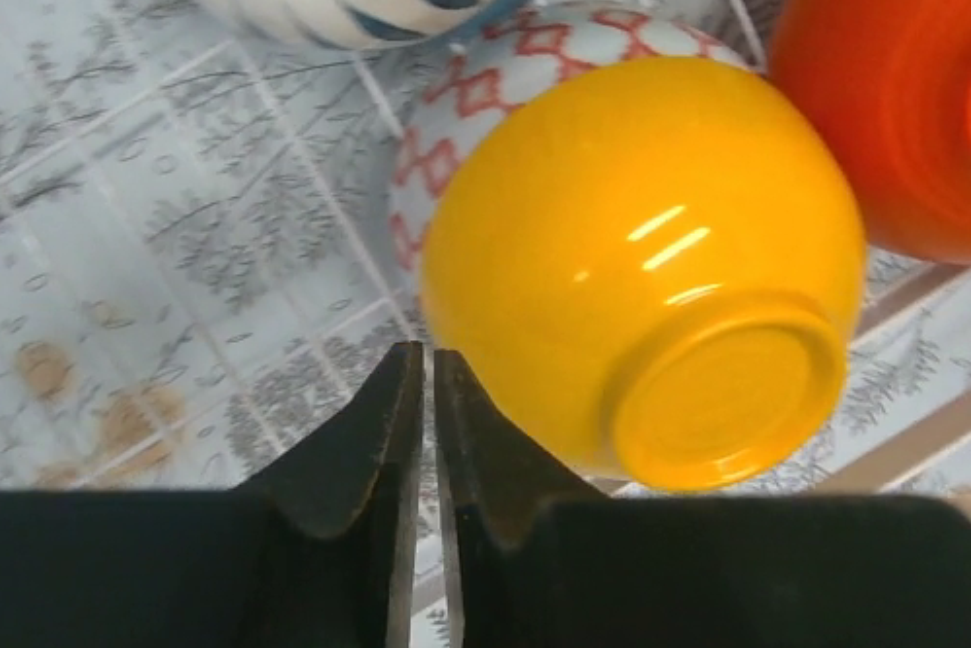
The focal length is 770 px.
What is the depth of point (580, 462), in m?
0.17
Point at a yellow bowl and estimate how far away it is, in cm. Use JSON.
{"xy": [647, 246], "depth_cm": 15.3}
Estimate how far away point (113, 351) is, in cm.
26.3
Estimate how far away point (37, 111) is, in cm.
24.6
